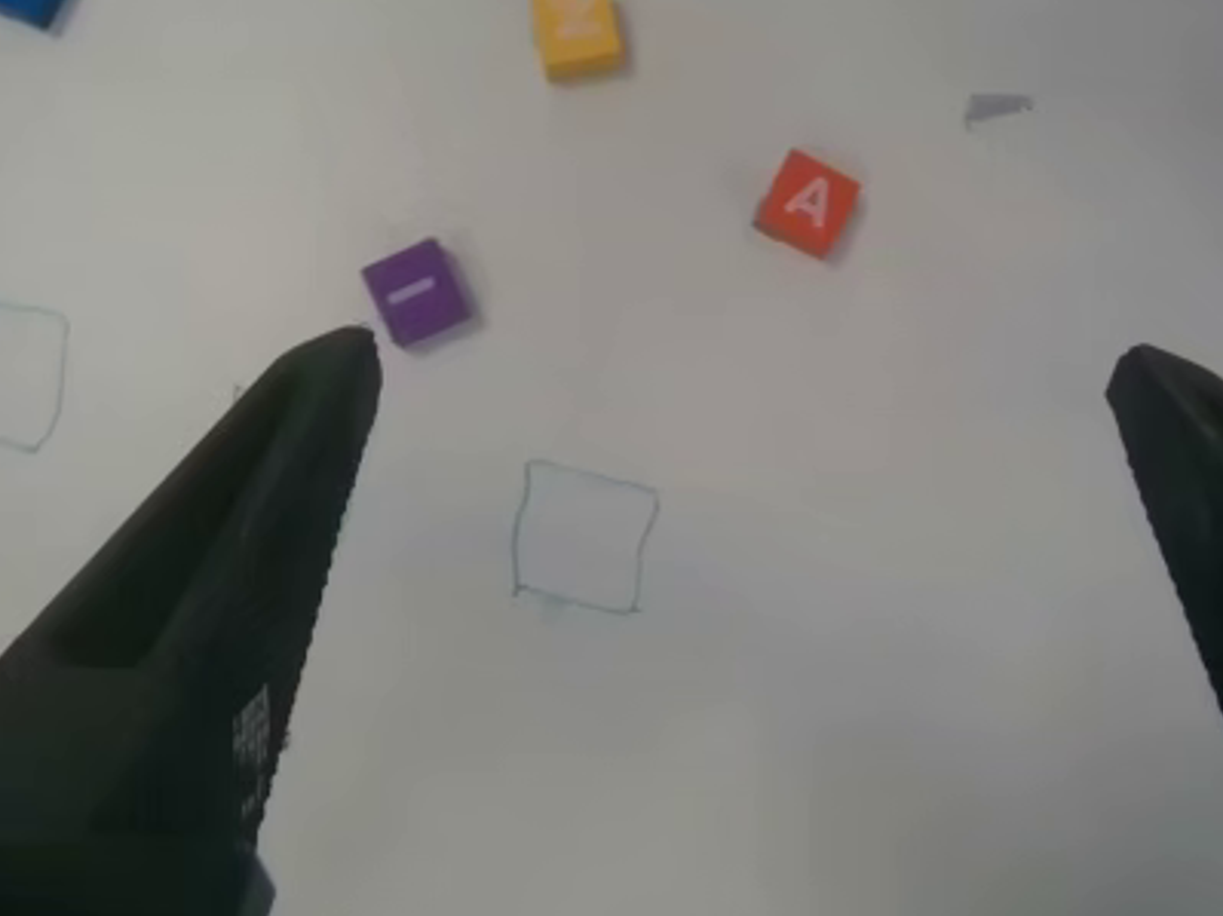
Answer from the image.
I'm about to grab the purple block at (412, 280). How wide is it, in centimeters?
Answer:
About 2.9 centimeters
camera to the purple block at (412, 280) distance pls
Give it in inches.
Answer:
About 14.1 inches
